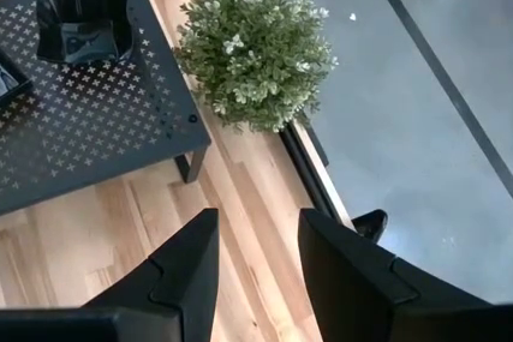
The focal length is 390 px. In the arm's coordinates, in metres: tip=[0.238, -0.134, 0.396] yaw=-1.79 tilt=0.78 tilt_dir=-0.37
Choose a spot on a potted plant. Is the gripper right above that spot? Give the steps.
Potted plant: pixel (252, 52)
Where the gripper would land: (194, 292)
Gap right in the image ≈ 0.049 m
Gap up in the image ≈ 0.236 m
Image right, in the arm's axes = (cos(yaw), sin(yaw)) = (cos(-1.79), sin(-1.79)) = (-0.217, -0.976)
Image up, in the arm's axes = (-sin(yaw), cos(yaw)) = (0.976, -0.217)
Move = gap right * image right + gap up * image up = 0.049 * (-0.217, -0.976) + 0.236 * (0.976, -0.217) = (0.220, -0.099) m
Goal = tip + move = (0.238, -0.134) + (0.220, -0.099) = (0.458, -0.233) m
Length of the move = sqrt(0.220^2 + (-0.099)^2) = 0.241 m
Lined up (within 0.02 m)? 0.241 >= 0.02, so no
